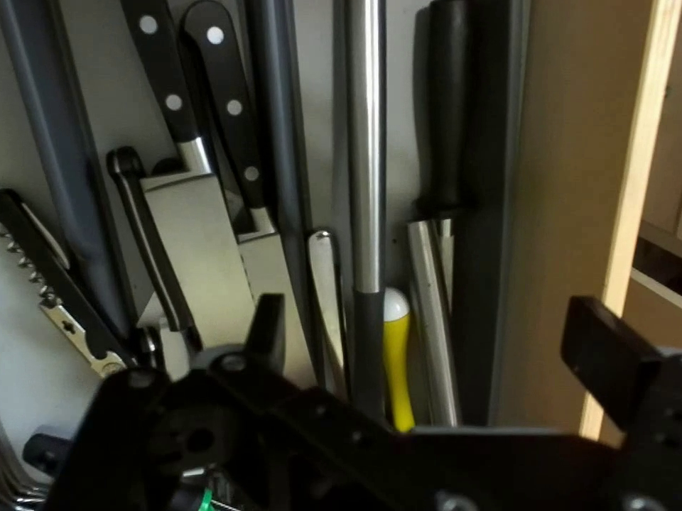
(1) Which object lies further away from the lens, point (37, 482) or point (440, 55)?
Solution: point (37, 482)
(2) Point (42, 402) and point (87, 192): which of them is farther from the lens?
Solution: point (42, 402)
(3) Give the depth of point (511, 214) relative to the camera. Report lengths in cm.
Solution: 28.2 centimeters
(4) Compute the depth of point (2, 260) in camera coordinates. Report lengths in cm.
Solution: 27.2 centimeters
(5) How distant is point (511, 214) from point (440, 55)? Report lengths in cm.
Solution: 9.1 centimeters
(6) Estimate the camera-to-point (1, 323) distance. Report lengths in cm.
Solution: 28.5 centimeters
